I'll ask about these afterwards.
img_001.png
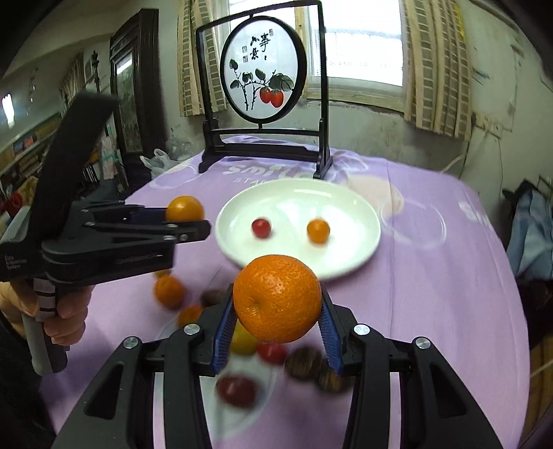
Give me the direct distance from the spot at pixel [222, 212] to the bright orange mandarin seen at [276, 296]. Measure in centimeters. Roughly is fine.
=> about 28 centimetres
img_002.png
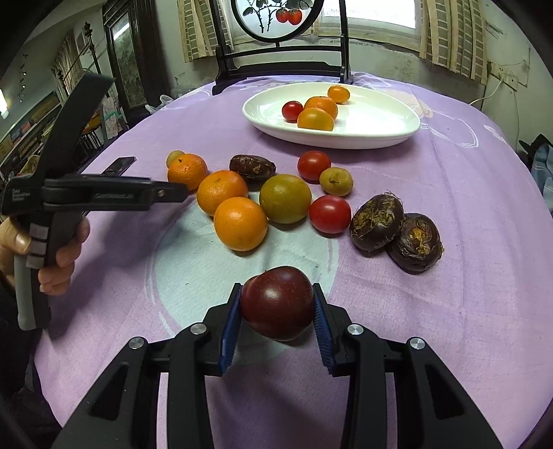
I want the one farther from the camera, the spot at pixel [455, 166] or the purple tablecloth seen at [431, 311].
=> the spot at pixel [455, 166]
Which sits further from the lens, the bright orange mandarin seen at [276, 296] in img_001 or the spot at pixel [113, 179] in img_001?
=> the spot at pixel [113, 179] in img_001
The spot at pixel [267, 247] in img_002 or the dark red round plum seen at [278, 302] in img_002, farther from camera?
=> the spot at pixel [267, 247] in img_002
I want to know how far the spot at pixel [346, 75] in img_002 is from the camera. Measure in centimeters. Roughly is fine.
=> about 37 centimetres
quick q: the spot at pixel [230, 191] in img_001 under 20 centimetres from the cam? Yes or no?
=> no
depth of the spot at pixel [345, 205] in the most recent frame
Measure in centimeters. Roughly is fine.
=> about 15 centimetres
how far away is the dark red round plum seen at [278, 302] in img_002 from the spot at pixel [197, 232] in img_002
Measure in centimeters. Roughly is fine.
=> about 11 centimetres
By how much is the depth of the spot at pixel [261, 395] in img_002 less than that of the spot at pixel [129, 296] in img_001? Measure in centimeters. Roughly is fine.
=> 16 centimetres
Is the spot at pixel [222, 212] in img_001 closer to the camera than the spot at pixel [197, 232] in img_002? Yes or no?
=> no
